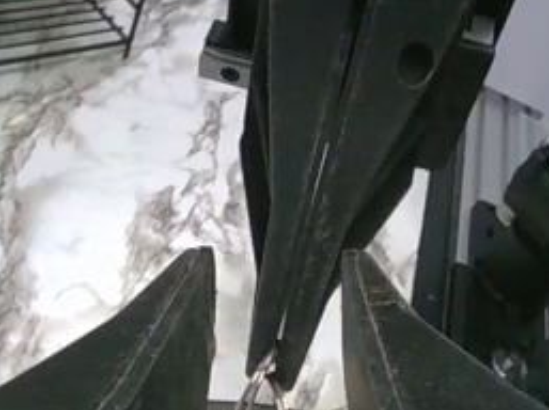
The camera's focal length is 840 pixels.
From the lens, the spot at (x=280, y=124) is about 188 mm away.
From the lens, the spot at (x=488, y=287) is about 692 mm away.
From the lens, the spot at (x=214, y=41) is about 244 mm away.
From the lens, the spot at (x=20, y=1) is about 738 mm away.
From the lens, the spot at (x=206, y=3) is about 860 mm away.
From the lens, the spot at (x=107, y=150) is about 657 mm away.
